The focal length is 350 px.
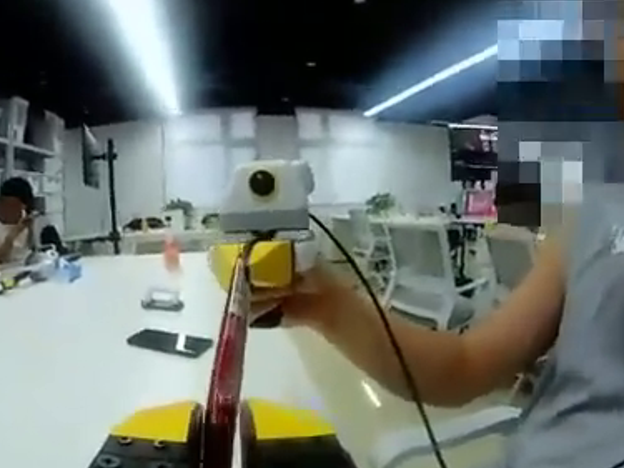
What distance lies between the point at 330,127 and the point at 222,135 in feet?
5.475

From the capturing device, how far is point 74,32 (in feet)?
7.089

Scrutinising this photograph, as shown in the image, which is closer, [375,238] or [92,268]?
[92,268]

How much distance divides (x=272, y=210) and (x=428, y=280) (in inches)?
71.55

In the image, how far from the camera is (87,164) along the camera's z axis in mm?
1688

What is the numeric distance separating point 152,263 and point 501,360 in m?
1.485

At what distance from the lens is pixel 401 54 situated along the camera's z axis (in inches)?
134.91

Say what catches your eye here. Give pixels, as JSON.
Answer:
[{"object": "coffee pouch", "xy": [225, 387]}]

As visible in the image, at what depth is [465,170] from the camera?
2788mm

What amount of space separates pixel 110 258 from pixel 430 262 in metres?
1.715

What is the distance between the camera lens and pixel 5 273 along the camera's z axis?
0.905 meters

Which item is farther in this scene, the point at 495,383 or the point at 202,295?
the point at 202,295

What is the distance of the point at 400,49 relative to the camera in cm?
332.6

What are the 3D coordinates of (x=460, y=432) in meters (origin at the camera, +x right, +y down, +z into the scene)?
(0.260, 0.311, 0.473)

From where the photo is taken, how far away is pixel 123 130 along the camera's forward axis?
4.621m

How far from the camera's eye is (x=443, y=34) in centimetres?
286.1

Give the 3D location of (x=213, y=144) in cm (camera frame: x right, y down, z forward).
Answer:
(-142.1, -134.4, 495.4)

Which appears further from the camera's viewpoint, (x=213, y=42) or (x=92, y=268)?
(x=213, y=42)
